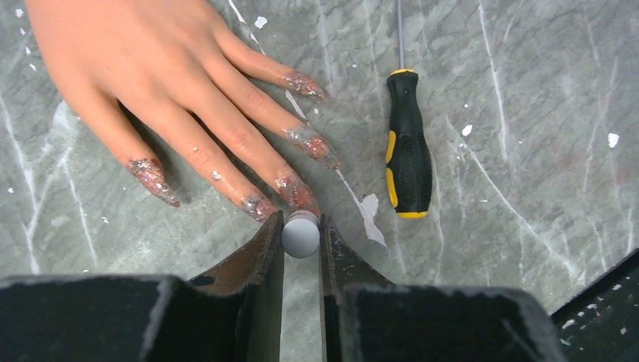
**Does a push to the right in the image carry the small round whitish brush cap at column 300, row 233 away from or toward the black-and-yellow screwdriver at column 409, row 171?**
Toward

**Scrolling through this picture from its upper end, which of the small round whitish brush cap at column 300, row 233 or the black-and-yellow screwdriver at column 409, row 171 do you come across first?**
The black-and-yellow screwdriver

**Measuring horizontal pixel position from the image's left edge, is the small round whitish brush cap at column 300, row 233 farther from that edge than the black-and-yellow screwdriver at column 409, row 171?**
No

